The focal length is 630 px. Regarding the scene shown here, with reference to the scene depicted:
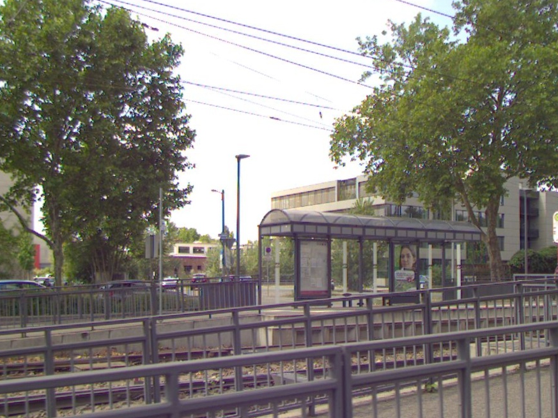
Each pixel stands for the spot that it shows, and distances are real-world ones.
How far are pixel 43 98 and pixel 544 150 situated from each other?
27.8m

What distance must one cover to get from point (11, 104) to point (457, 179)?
28.0 metres

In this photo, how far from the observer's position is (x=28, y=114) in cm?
2561

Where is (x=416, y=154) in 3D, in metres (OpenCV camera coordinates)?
(7.42, -2.78, 34.64)

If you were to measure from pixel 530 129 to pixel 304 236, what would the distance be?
18.2 metres

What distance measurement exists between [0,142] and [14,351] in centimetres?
1658

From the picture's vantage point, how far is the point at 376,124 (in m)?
35.6

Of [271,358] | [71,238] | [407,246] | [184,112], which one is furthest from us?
[71,238]

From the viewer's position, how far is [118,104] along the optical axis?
2559cm

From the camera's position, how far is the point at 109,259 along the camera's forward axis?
38.5 metres

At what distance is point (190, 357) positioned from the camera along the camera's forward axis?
11.1m

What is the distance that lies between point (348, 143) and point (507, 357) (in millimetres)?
34723

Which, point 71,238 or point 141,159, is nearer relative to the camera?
point 141,159

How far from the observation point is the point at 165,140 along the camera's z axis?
24.7 meters

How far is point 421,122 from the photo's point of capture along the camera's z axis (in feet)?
114

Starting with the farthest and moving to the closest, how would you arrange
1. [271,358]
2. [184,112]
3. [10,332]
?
[184,112]
[10,332]
[271,358]

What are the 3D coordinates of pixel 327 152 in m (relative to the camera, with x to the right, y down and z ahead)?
(3.14, -3.47, 41.46)

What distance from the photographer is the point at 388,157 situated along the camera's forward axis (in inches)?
1531

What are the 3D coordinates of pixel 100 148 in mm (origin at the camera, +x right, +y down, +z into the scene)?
(-7143, -2303, 25176)

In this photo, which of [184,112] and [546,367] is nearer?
[546,367]

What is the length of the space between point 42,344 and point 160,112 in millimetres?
16906

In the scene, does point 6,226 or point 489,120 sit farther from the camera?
point 6,226

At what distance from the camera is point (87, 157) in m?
24.4
